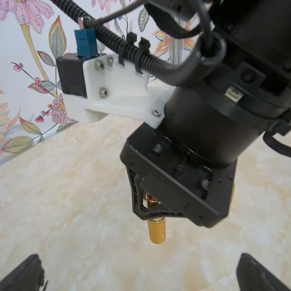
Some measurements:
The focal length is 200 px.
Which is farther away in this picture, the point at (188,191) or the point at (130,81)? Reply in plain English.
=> The point at (130,81) is deeper.
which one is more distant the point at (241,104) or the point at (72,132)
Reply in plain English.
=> The point at (72,132) is more distant.
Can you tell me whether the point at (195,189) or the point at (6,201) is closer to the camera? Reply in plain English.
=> It's the point at (195,189).
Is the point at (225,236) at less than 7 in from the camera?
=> no
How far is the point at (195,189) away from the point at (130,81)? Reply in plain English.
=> 2.9 in
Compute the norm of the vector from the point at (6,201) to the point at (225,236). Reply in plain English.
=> About 14.2 in, straight-line.
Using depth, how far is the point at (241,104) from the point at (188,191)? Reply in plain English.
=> About 1.8 in, straight-line.
